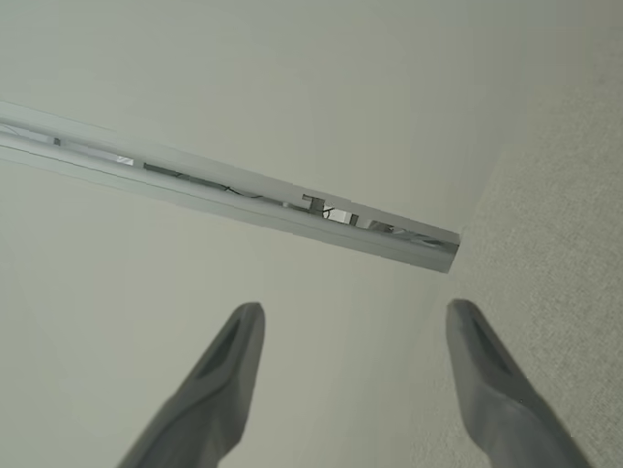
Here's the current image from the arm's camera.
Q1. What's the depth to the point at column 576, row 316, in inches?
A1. 8.6 in.

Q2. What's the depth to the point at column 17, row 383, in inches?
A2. 29.9 in.

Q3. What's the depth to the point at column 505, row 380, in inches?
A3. 3.0 in.

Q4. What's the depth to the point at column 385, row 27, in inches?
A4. 24.6 in.

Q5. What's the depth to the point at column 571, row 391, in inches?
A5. 8.0 in.

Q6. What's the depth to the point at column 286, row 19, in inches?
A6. 24.6 in.

